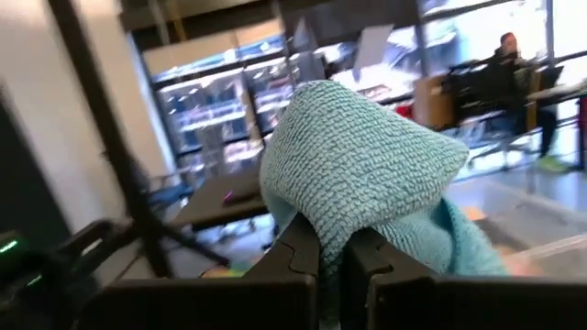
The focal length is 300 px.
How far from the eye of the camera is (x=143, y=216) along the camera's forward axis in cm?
58.7

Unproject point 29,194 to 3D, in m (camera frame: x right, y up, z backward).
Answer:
(-1.851, -0.206, -2.021)

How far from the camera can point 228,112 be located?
11.541 ft

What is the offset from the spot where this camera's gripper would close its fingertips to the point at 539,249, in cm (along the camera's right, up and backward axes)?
(30.3, -9.3, -27.5)

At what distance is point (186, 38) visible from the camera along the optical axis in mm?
3291

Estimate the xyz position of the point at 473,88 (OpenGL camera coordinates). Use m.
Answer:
(1.252, 0.548, -2.119)

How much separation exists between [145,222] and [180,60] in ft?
10.583

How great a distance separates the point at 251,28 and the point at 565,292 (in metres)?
3.634

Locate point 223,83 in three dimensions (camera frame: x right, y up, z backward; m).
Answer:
(-0.878, 0.939, -3.441)

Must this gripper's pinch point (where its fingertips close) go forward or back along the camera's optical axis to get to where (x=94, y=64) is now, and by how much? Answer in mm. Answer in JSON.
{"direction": "forward", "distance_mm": 414}

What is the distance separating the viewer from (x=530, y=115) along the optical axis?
223.7 cm

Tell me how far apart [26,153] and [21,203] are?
359 mm

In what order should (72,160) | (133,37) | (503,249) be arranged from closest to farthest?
(503,249)
(72,160)
(133,37)

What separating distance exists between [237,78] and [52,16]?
3039 mm

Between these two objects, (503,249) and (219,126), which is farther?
(219,126)

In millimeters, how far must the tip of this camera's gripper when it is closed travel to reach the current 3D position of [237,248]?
2844

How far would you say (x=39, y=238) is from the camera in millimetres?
2026

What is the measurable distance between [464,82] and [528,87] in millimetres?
523

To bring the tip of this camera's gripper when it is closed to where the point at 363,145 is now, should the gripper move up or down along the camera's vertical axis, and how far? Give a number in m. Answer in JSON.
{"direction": "up", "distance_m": 0.024}

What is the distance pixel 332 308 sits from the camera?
0.084 metres

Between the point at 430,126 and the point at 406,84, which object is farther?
the point at 406,84

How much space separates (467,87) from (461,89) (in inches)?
1.52

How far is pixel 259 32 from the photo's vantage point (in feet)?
10.827

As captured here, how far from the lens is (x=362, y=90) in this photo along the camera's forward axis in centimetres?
349.6

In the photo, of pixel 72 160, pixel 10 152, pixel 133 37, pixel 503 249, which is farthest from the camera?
pixel 133 37

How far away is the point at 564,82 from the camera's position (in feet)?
8.009

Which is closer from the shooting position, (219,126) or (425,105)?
(425,105)
